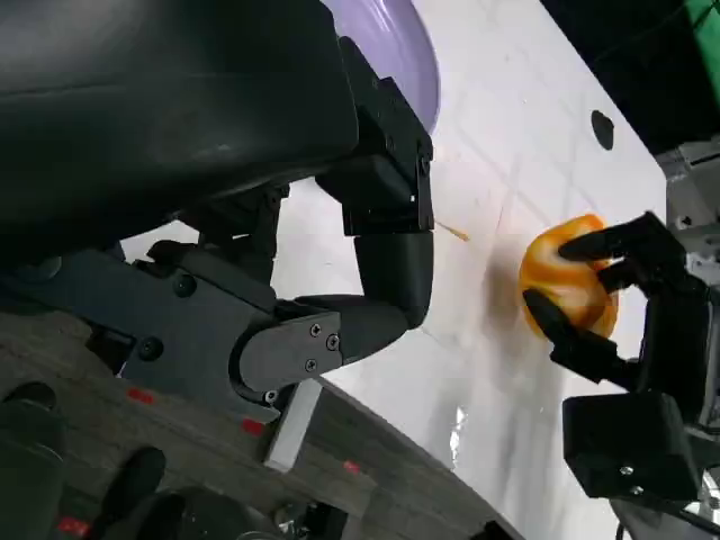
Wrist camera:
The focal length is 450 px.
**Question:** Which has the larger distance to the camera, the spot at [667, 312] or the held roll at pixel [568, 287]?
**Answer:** the held roll at pixel [568, 287]

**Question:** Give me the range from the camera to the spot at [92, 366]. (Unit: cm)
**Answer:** around 83.5 centimeters

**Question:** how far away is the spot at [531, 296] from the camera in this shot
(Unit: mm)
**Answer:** around 321 millimeters

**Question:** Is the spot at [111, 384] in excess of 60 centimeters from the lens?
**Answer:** yes

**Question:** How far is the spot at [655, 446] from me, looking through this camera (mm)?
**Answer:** around 205 millimeters

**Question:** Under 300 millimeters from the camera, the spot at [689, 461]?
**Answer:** yes

